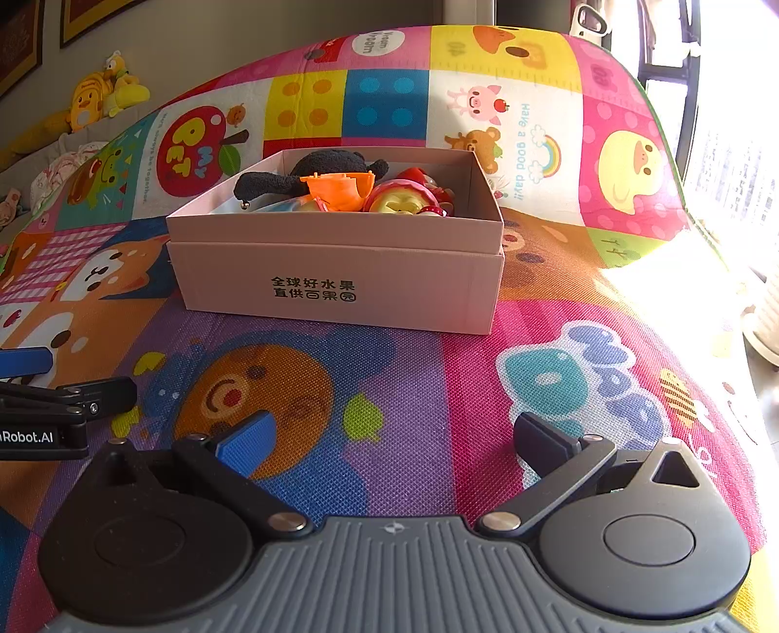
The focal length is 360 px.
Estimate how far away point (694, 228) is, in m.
0.38
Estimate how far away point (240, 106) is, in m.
0.37
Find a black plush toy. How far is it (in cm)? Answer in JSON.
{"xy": [326, 168], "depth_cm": 26.3}
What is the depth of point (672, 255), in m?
0.35
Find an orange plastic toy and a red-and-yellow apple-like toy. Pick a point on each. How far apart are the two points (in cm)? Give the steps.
Orange plastic toy: pixel (341, 190), depth ≈ 23.0 cm
Red-and-yellow apple-like toy: pixel (399, 200), depth ≈ 22.7 cm
Gap across the image ≈ 4.0 cm
Depth gap = 23.0 - 22.7 = 0.3 cm
Total distance = √(gap across the image² + depth gap²) = √(4.0² + 0.3²) = 4.0 cm
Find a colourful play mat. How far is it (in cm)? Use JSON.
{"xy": [438, 370], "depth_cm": 18.3}
